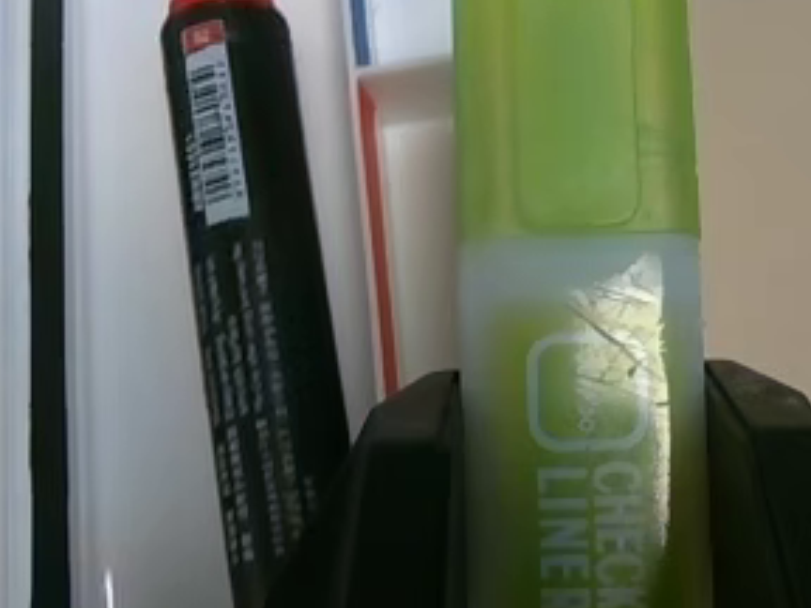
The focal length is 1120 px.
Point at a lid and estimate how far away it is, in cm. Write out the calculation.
Location: (567, 18)
Edges: (458, 88), (689, 79)
Span in the image = sqrt((689 - 458)**2 + (88 - 79)**2) = 231 px
Physical span ~ 2.3 cm
Distance = focal length * physical span / span in the image = 1120 * 2.3 / 231 = 11.2 cm
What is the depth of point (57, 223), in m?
0.158
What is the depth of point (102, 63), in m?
0.167
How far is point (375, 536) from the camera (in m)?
0.088
